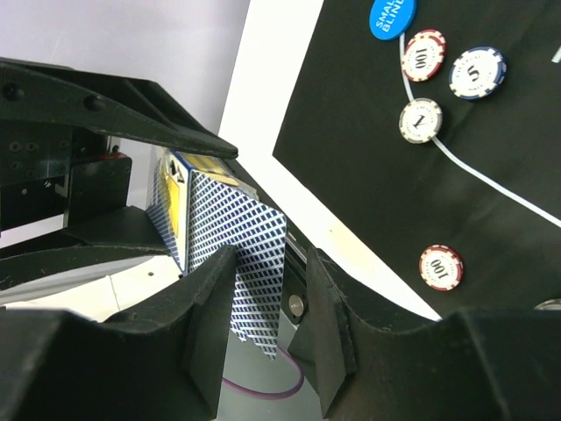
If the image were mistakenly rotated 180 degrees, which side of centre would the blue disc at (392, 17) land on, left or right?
Left

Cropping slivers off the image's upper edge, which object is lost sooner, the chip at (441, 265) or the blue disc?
The blue disc

